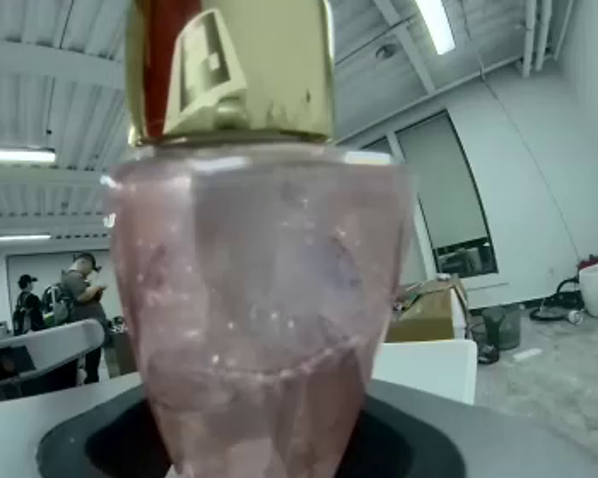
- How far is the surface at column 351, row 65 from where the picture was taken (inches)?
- ~101.1 in
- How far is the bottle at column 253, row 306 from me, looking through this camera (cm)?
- ~6.4 cm
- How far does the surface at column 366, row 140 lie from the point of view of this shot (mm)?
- ~3959 mm
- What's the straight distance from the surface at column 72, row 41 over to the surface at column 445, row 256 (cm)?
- ~463.3 cm
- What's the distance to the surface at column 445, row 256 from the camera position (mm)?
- ~3437 mm
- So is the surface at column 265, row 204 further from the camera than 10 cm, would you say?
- no
